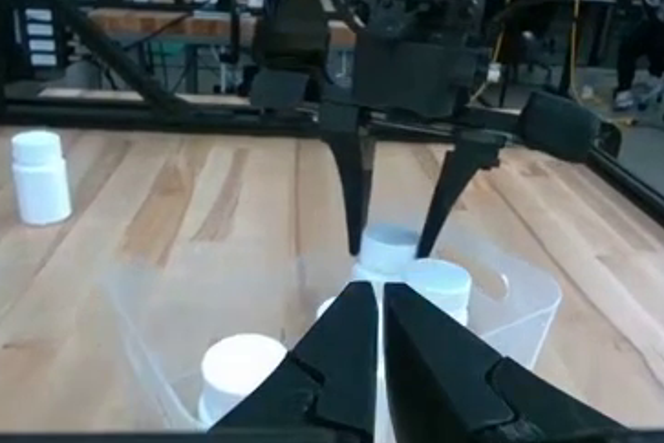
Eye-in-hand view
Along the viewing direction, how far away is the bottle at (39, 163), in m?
The camera is 0.481 metres from the bottle at (39, 163).

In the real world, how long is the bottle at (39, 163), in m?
around 0.075 metres

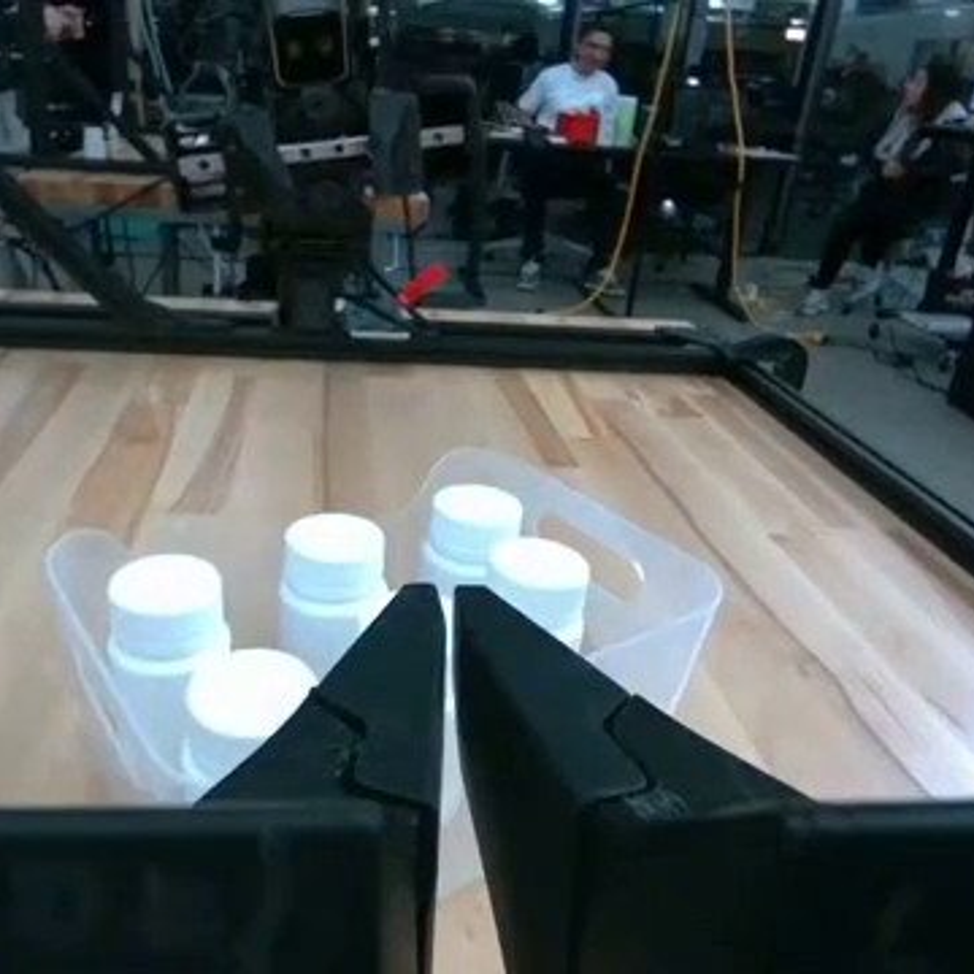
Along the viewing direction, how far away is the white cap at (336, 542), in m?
The camera is 0.319 metres from the white cap at (336, 542).

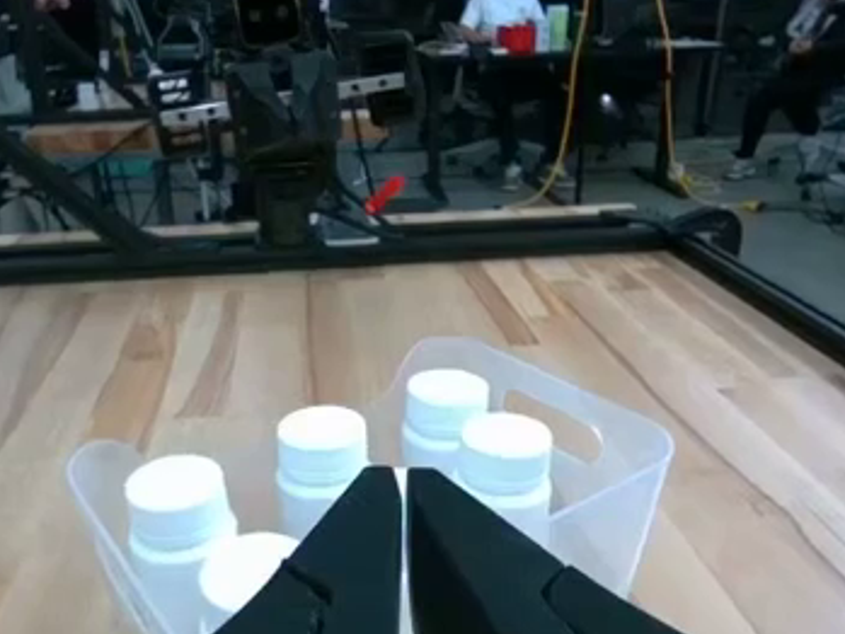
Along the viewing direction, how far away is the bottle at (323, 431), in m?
The camera is 0.318 metres from the bottle at (323, 431).

